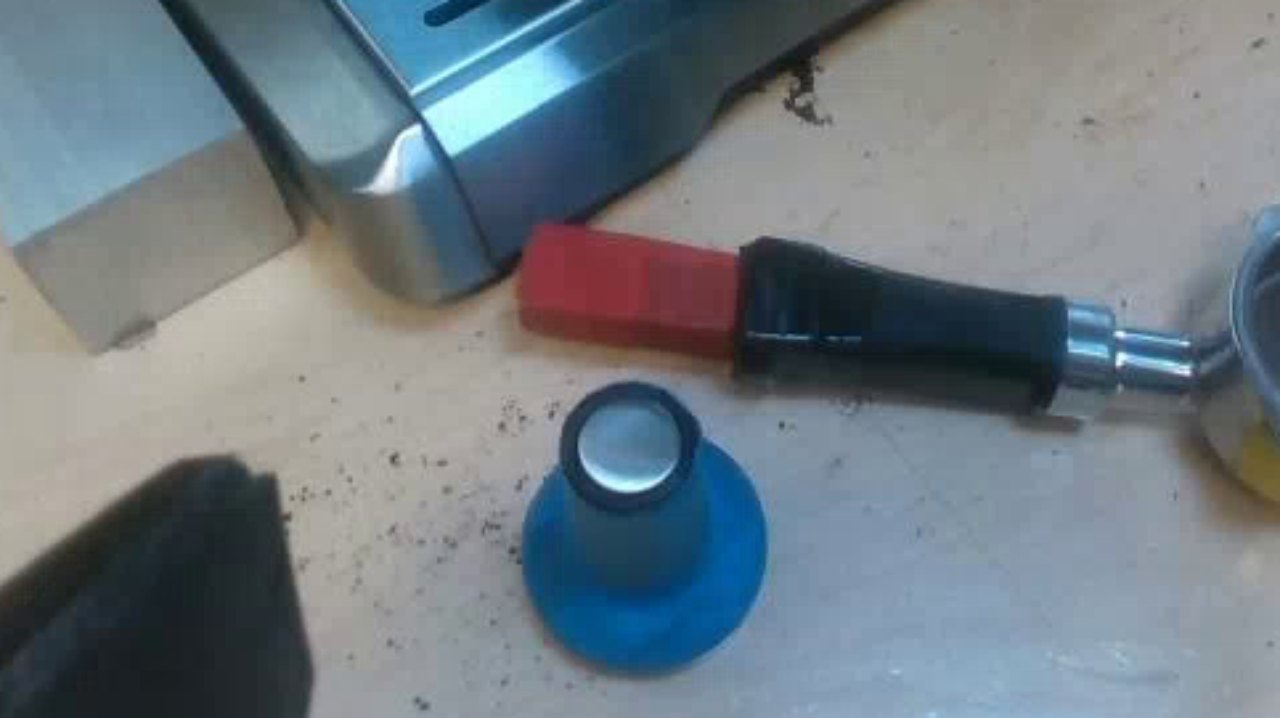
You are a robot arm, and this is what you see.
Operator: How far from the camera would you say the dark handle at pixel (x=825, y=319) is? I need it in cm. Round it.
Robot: The dark handle at pixel (x=825, y=319) sits about 34 centimeters away.
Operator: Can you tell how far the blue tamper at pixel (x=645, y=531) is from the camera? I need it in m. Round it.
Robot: The depth is 0.29 meters.
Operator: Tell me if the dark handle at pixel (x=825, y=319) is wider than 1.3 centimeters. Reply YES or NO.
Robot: YES
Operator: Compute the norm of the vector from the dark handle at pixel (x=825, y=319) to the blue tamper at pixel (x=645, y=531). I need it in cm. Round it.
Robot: Looks like 7 centimeters.
